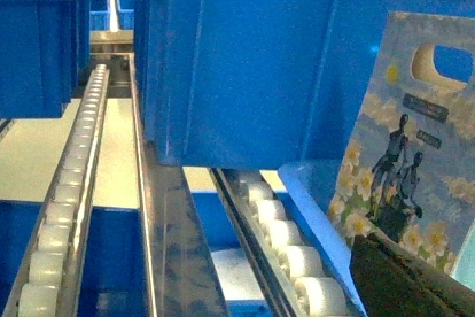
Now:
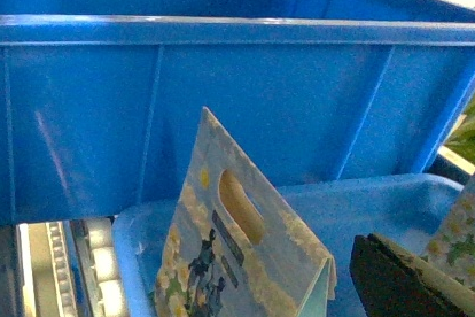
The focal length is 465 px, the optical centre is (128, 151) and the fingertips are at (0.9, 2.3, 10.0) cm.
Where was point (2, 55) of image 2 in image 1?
out of view
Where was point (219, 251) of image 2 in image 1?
[413, 129]
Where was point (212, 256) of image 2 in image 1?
[404, 140]
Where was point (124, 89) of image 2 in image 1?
[300, 27]
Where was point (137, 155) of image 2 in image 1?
[306, 101]
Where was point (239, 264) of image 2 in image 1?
[441, 122]
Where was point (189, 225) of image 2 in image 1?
[373, 129]
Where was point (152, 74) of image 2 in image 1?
[327, 13]
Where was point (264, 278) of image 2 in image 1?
out of view
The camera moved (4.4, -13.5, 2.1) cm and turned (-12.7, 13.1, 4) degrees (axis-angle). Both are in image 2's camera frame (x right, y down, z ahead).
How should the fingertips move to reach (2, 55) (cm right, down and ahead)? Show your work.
Match in image 1: out of view, so can't triangulate
Depth by eye ≈ 28.6 cm
Right of the camera = (x − centre x) × depth / focal length = (2 − 128) × 28.6 / 465 = -7.7 cm
Down from the camera = (y − centre y) × depth / focal length = (55 − 151) × 28.6 / 465 = -5.9 cm
Offset = (right, down, depth) − fingertips = (-7.7, -5.9, 28.6) − (0.9, 2.3, 10.0) = (-8.6, -8.2, 18.6) cm
Is that point where the fingertips would close? no
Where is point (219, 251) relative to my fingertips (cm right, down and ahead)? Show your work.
Match in image 1: (413, 129)
Lens distortion: small
Corrected for the turn = (413, 129) rotated by (12.7, -13.1, -4) degrees = (285, 15)
Disparity in y = 15 − 251 = -236 px
Pixels from centre = 15 − 151 = -136 px
Depth = (focal length × move down − pixels from centre × move ahead) / disparity = (465 × (-13.5) − (-136) × 2.1) / (-236) = (-6277.5 − (-285.6)) / (-236) = -5991.9 / (-236) = 25.4 cm
Right of the camera = (x − centre x) × depth / focal length = (219 − 128) × 25.4 / 465 = 5.0 cm
Down from the camera = (y − centre y) × depth / focal length = (251 − 151) × 25.4 / 465 = 5.5 cm
Offset = (right, down, depth) − fingertips = (5.0, 5.5, 25.4) − (0.9, 2.3, 10.0) = (4.1, 3.2, 15.4) cm
Is that point where the fingertips would close? no
